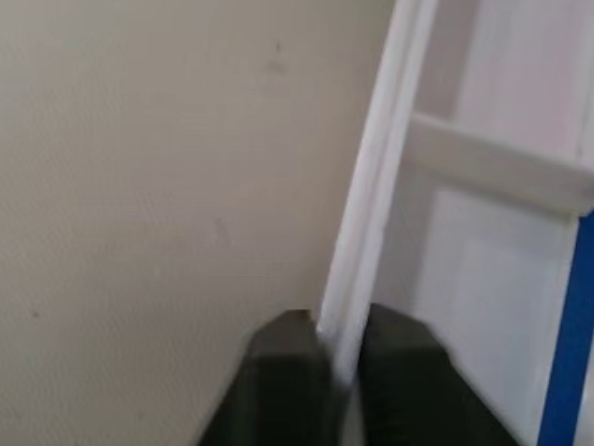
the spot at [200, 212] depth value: 0.11 metres
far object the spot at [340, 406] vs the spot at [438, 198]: The spot at [438, 198]
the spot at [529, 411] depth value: 0.11 metres
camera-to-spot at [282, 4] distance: 0.13 metres
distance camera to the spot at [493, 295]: 0.12 metres
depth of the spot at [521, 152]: 0.11 metres
